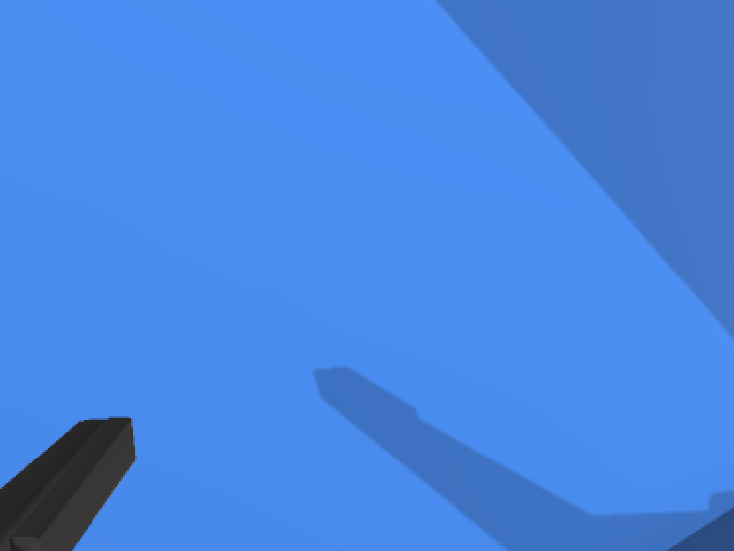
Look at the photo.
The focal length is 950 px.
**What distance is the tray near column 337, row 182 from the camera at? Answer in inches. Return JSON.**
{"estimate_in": 4.9}

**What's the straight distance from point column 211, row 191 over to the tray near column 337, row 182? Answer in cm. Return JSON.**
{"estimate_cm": 1.6}

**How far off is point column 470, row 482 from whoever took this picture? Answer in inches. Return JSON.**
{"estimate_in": 6.5}

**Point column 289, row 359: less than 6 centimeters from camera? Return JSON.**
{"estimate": false}

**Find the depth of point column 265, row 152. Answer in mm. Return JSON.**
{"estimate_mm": 122}

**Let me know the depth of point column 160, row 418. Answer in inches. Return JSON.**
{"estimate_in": 5.9}

